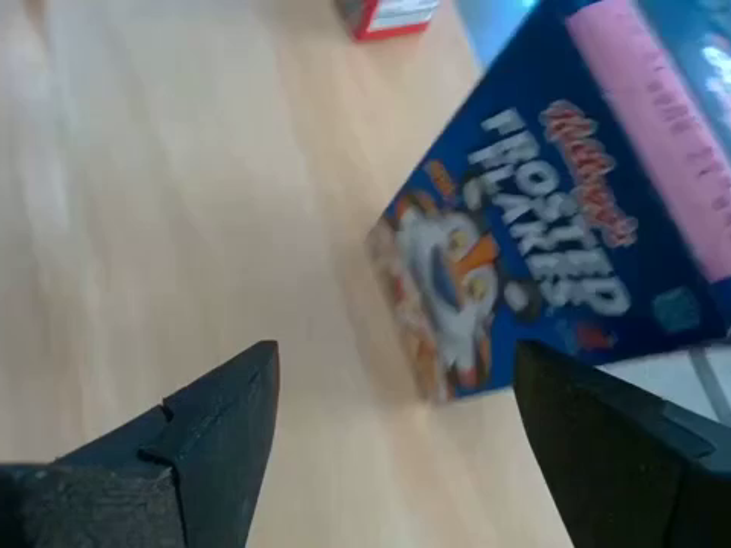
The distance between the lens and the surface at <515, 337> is 0.127 m.
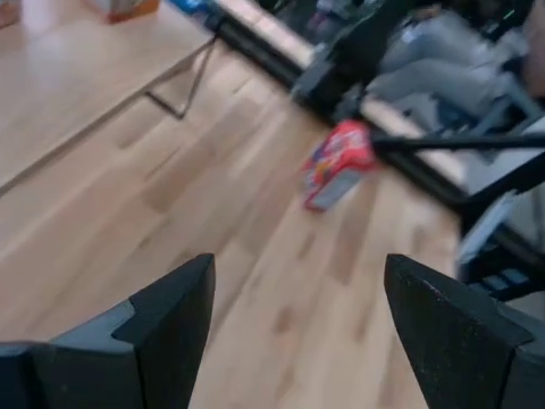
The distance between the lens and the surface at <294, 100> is 0.702 m.
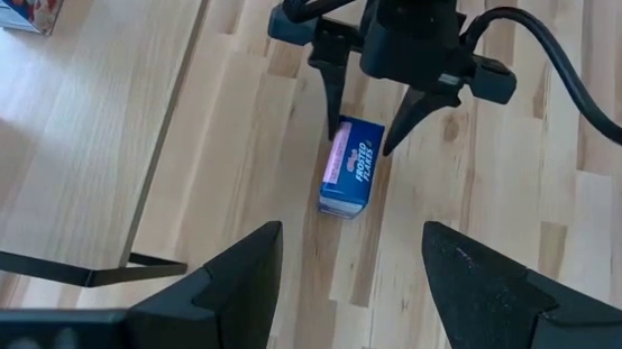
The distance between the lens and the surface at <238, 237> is 0.415 m.
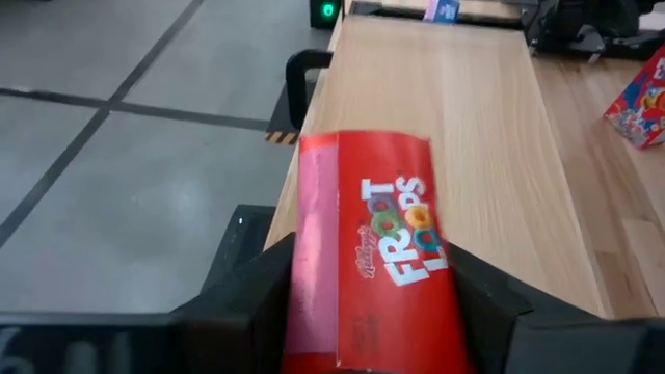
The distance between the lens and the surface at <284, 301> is 0.078 m.
